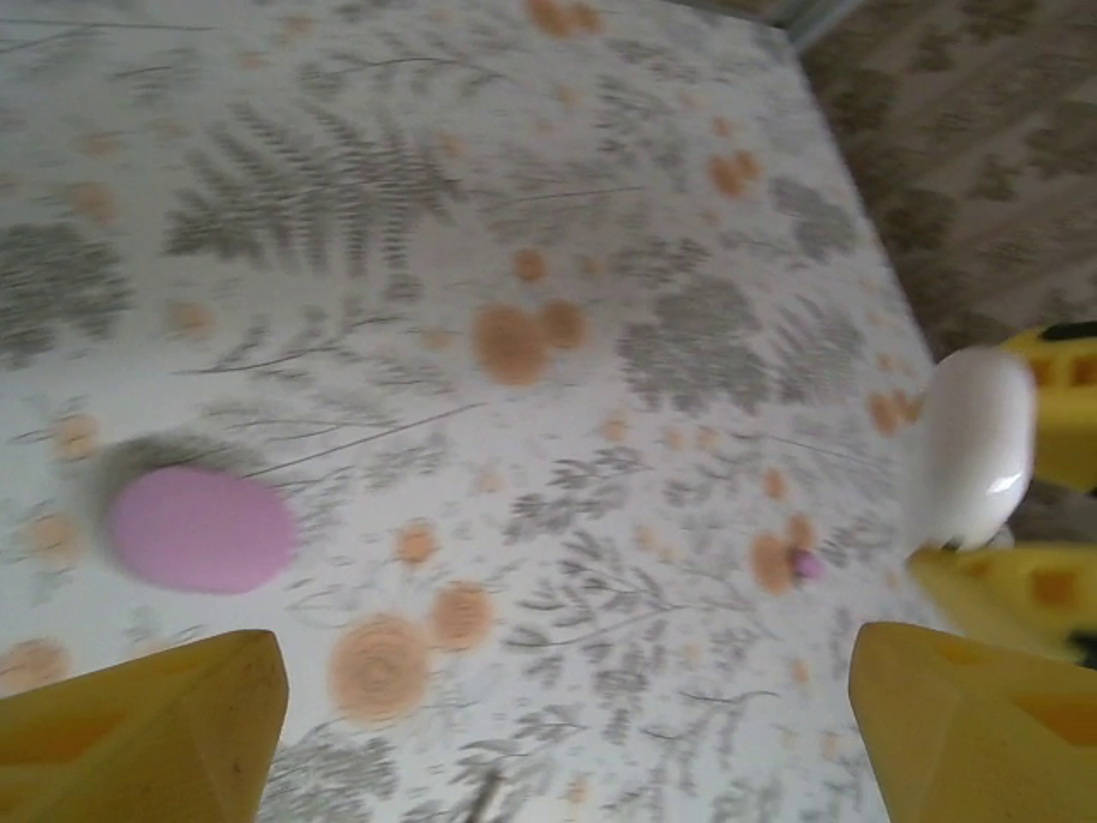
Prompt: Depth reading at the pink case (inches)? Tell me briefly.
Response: Maybe 9.0 in.

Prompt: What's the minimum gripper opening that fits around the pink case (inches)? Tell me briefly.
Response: roughly 1.7 in

